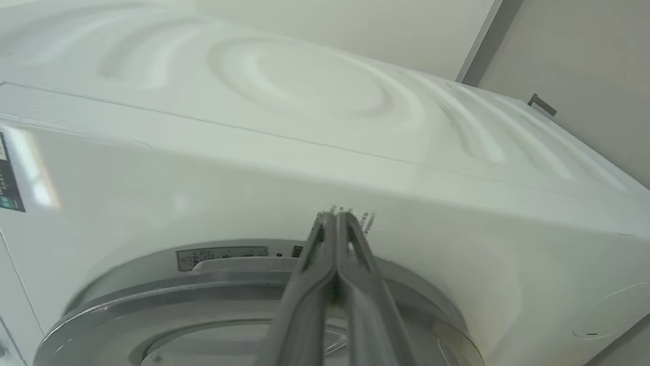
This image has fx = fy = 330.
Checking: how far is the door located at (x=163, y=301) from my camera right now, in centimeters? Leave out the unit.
19.7
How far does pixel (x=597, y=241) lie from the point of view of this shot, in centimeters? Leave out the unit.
24.2
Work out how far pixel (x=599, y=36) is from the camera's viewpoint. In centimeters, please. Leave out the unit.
54.0
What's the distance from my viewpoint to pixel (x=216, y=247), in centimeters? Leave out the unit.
22.3
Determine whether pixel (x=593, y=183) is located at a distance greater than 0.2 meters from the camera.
yes
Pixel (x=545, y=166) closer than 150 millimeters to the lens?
no
